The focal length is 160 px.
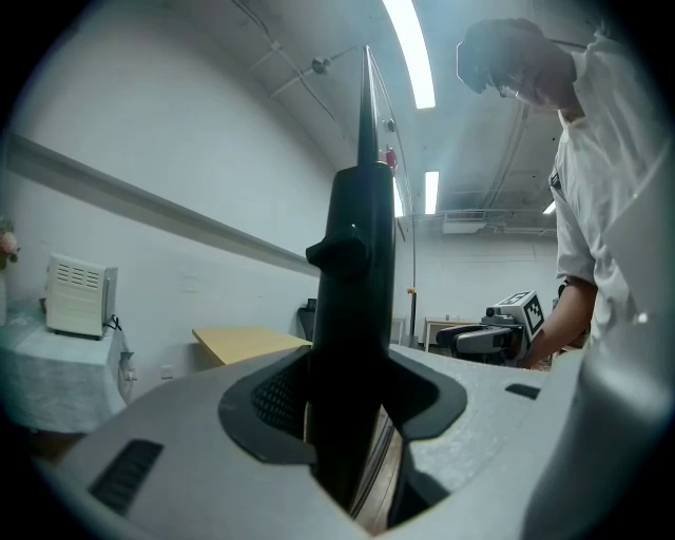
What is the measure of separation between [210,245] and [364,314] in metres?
1.268

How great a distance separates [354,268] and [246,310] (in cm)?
137.4

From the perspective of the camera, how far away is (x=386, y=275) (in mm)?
91

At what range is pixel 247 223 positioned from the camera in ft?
3.836

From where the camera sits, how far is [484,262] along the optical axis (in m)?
3.240

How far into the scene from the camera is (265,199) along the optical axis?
4.291ft

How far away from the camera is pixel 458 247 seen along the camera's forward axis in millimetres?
3610

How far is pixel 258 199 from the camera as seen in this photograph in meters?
1.249

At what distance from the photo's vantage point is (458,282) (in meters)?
3.457

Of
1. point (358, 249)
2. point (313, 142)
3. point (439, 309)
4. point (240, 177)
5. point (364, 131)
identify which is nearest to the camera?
point (358, 249)

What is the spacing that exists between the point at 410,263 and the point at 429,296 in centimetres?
100.7

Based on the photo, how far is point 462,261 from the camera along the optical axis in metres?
3.502

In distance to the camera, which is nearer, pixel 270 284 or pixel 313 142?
pixel 270 284

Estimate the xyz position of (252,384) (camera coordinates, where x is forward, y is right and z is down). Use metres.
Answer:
(0.057, -0.039, 0.052)

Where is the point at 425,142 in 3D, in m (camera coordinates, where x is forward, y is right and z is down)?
(1.941, 1.354, -1.991)

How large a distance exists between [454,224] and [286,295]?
3887 millimetres

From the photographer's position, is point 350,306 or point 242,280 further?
point 242,280

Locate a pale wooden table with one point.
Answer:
[247,340]
